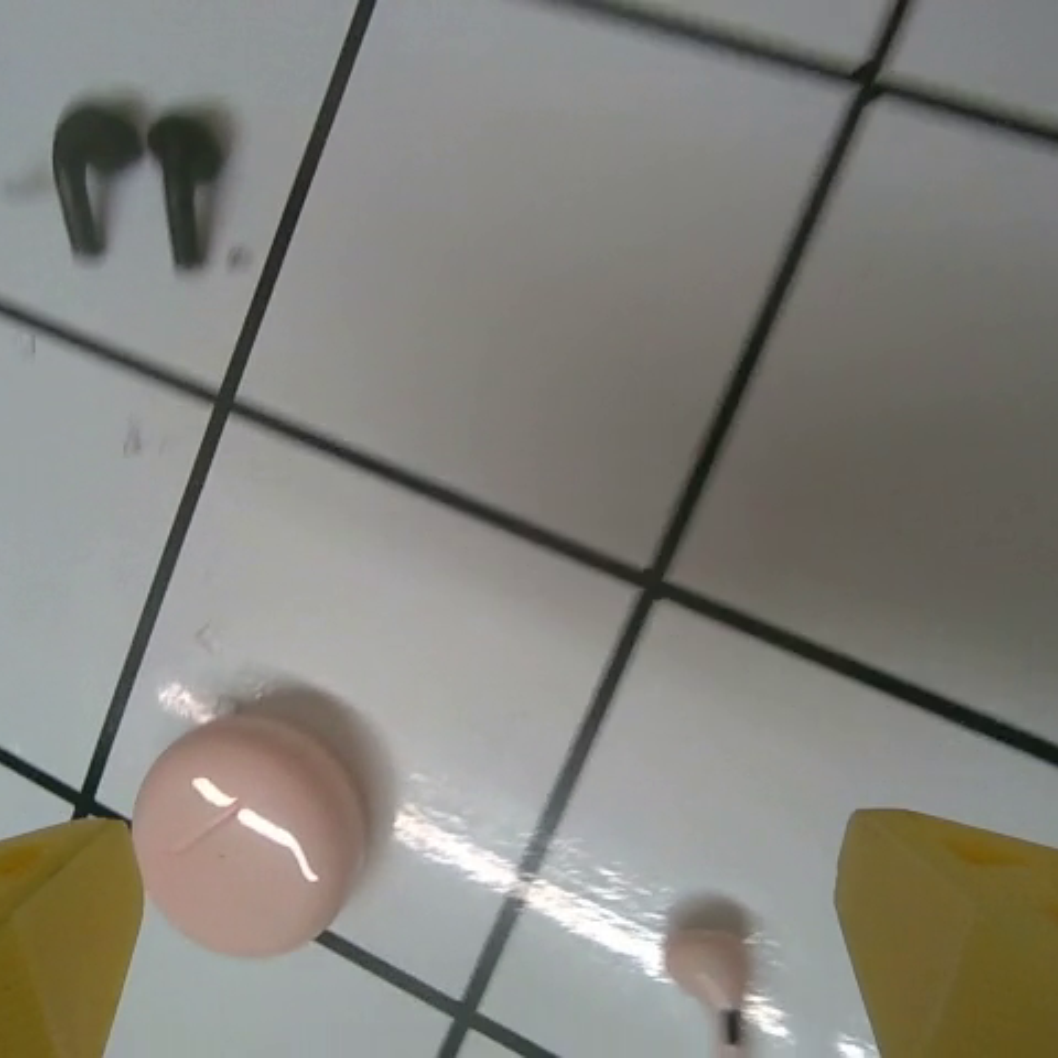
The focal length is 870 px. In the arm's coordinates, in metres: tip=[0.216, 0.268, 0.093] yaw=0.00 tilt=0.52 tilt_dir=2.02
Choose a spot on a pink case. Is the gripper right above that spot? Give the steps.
Pink case: pixel (250, 829)
Spot straight below the gripper: (583, 708)
Offset right in the image ≈ -0.064 m
Offset up in the image ≈ -0.022 m
Image right, in the arm's axes = (cos(yaw), sin(yaw)) = (cos(0.00), sin(0.00)) = (1.000, 0.000)
Image up, in the arm's axes = (-sin(yaw), cos(yaw)) = (0.000, 1.000)
Move = offset right × image right + offset up × image up = -0.064 × (1.000, 0.000) + (-0.022) × (0.000, 1.000) = (-0.064, -0.022) m
New position = tip + move = (0.216, 0.268) + (-0.064, -0.022) = (0.152, 0.246) m
Distance to move = √((-0.064)² + (-0.022)²) = 0.068 m
Lined up (within 0.02 m)? 0.068 ≥ 0.02, so no
